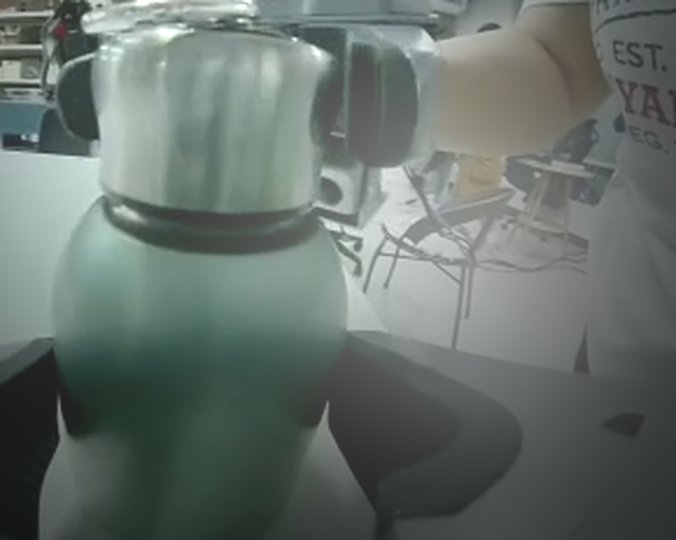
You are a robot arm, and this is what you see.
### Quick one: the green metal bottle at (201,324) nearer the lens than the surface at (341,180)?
yes

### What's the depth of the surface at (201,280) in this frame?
~7.2 cm

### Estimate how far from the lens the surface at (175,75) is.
~5.4 cm

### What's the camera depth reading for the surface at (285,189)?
~7.6 cm

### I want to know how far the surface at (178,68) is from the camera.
~5.4 cm

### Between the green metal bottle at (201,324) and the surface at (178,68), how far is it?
~5.5 cm

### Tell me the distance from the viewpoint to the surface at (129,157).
~6.2 cm

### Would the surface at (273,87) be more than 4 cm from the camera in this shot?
yes

